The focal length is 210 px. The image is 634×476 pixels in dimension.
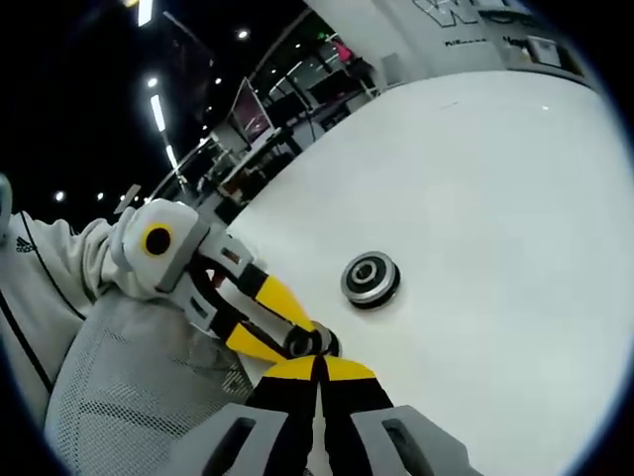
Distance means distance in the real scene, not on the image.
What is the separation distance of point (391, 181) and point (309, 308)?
177 mm

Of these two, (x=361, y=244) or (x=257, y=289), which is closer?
(x=257, y=289)

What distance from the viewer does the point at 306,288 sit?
7.96 inches

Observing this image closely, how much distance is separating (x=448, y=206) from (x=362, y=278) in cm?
10.5

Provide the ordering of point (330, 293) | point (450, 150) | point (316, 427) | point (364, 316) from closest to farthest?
point (316, 427) < point (364, 316) < point (330, 293) < point (450, 150)

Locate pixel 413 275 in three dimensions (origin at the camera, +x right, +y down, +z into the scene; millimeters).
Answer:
(69, 17, 143)

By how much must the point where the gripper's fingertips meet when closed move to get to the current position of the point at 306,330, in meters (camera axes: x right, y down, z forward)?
(-0.013, -0.008, 0.009)

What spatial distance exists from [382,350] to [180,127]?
198.32 inches

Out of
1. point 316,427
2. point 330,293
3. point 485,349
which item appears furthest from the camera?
point 330,293

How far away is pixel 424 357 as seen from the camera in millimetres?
101

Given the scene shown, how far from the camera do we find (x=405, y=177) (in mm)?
228

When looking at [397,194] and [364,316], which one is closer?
[364,316]

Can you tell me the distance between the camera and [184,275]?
0.529 ft

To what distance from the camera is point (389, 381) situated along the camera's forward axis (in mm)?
103

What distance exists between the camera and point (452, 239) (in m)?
0.14

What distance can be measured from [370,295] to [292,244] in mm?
163

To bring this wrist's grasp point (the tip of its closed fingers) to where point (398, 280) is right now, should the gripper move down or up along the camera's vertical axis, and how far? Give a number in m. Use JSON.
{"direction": "up", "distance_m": 0.042}

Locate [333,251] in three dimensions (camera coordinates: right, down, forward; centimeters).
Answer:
(1.4, 0.0, 21.6)

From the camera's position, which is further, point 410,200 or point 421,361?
point 410,200

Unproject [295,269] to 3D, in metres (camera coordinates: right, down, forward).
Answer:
(-0.027, 0.020, 0.235)

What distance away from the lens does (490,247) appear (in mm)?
113

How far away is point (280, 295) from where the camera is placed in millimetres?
141

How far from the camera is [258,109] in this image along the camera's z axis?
0.59 meters

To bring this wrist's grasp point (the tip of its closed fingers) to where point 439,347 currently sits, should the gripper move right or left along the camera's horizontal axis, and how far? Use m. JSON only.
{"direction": "right", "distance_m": 0.066}

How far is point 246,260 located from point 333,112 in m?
2.29

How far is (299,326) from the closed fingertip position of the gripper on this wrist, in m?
0.02

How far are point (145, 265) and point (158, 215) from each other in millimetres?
42
